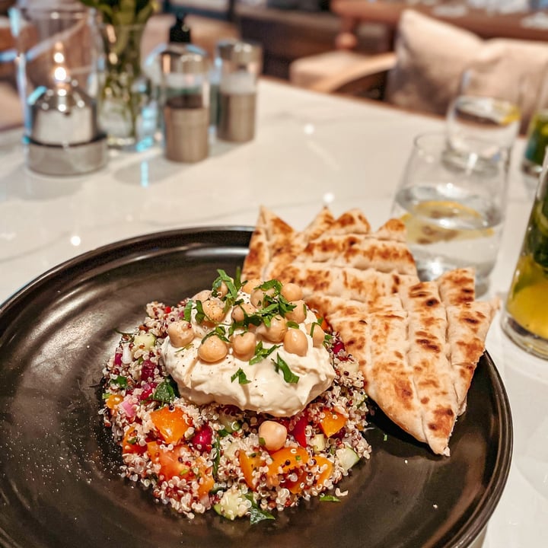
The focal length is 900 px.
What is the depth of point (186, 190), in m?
0.690
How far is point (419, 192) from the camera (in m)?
0.598
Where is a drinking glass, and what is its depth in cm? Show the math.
Pixel: (453, 205)
Edge pixels: (442, 132), (479, 293)
Apparent span = sqrt((479 - 442)^2 + (293 - 132)^2) = 165 px
Actual span ≈ 10.8 cm
Depth = focal length * actual span / apparent span = 900 * 10.8 / 165 = 58.9 cm
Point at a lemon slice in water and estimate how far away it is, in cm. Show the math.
Pixel: (441, 217)
Edge pixels: (401, 219), (492, 229)
Apparent span = sqrt((492 - 401)^2 + (229 - 219)^2) = 92 px
Actual span ≈ 5.9 cm
Depth = focal length * actual span / apparent span = 900 * 5.9 / 92 = 57.7 cm
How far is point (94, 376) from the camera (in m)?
0.476
